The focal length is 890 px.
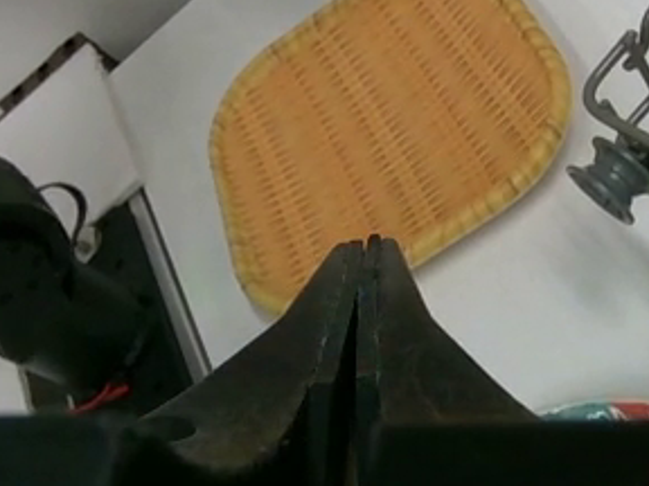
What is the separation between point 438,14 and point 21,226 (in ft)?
0.792

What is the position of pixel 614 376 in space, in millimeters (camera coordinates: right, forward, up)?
(115, 350, -53)

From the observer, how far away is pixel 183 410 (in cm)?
8.3

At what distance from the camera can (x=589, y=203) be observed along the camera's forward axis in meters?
0.391

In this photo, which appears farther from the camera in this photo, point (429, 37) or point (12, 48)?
point (12, 48)

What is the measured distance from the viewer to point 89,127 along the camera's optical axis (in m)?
0.662

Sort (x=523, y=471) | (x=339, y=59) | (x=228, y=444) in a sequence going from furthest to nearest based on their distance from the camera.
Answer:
(x=339, y=59), (x=228, y=444), (x=523, y=471)

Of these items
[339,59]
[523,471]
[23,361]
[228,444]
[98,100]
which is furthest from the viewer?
[98,100]

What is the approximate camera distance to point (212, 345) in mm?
488

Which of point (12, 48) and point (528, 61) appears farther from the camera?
point (12, 48)

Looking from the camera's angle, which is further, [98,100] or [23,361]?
[98,100]

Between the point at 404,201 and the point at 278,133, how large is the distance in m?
0.111

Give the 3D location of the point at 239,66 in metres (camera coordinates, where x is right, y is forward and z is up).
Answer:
(-0.056, 0.593, 0.119)

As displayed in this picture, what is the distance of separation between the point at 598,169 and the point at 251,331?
0.764 feet

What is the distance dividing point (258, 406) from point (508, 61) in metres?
0.379

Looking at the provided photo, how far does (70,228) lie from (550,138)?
350 mm

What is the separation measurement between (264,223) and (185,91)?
174mm

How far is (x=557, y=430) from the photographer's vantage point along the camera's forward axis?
0.034 meters

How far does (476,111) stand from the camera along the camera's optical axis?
1.441 ft

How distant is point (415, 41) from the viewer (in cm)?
48.8

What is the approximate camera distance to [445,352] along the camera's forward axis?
97mm

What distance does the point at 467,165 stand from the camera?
1.394 ft

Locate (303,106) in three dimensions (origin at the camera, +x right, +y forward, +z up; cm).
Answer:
(-1.2, 51.8, 8.0)
